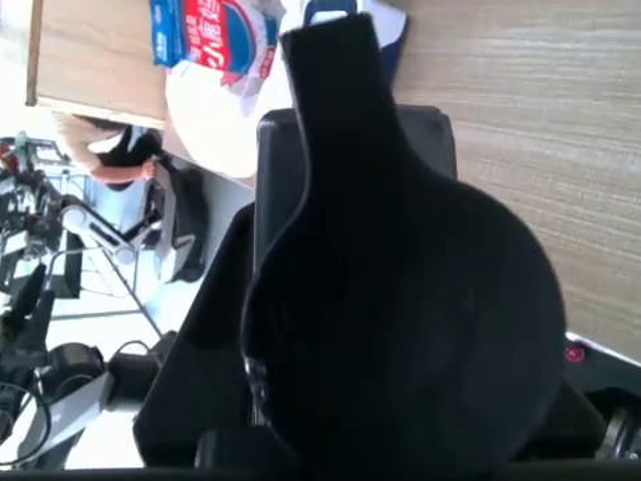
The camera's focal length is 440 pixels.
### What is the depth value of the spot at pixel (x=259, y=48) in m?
0.584 meters

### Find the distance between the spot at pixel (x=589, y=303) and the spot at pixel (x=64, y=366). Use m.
0.579 meters

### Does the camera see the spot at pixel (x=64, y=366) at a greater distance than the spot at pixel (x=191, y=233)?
no

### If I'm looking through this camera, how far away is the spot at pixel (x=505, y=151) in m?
0.334 meters

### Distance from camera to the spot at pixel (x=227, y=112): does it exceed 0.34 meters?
yes

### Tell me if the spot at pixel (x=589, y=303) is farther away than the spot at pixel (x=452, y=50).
no

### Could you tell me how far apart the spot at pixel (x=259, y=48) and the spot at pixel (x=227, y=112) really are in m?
0.107 meters

